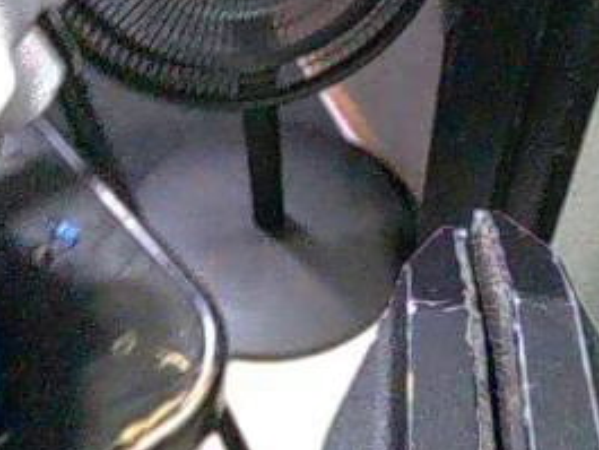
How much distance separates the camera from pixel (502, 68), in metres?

0.637m

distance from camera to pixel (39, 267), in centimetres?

56.1cm

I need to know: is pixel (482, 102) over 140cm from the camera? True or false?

false

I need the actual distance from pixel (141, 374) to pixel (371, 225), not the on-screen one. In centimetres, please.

51.1cm

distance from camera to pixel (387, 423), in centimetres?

8.3cm

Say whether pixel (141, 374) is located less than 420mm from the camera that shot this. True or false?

false

